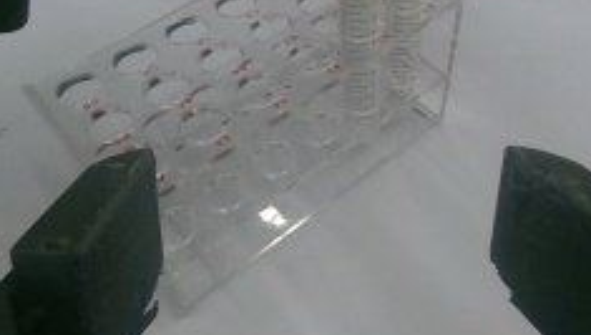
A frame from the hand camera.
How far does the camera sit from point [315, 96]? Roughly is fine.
Approximately 19 centimeters.
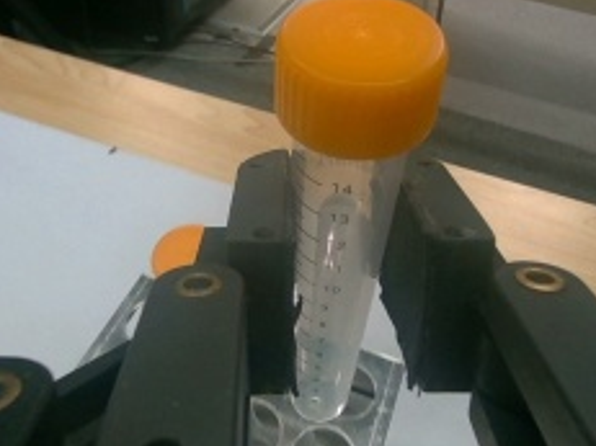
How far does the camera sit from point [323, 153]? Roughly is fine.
Approximately 6 centimeters.
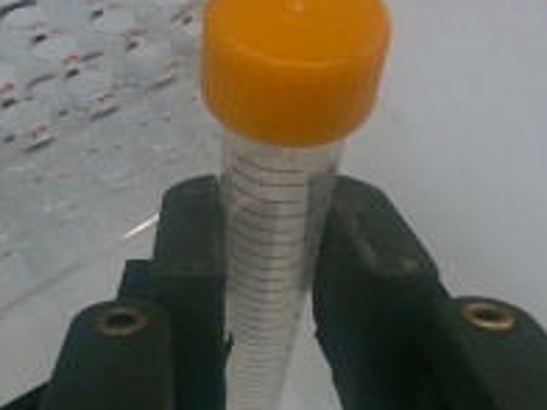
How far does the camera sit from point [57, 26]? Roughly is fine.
Approximately 22 centimeters.
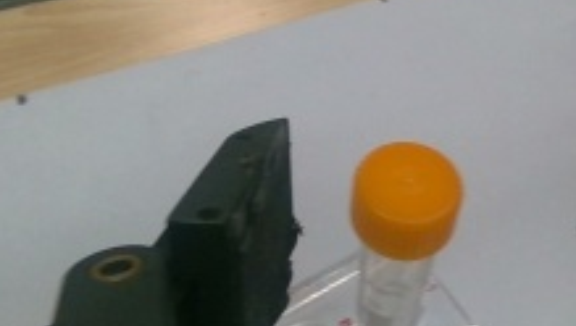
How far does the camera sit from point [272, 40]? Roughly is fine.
Approximately 32 centimeters.
